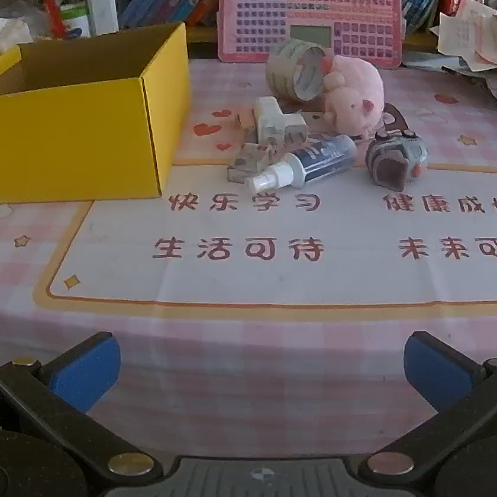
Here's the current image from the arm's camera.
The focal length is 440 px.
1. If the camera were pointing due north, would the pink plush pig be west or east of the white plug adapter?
East
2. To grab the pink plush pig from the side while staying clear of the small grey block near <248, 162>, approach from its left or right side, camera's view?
Right
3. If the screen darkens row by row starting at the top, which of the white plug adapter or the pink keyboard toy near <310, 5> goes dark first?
The pink keyboard toy
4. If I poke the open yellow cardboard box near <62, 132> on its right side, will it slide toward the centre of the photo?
No
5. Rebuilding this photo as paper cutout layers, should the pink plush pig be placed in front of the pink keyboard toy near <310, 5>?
Yes
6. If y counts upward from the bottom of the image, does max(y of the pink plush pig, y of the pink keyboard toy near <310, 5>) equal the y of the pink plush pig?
No
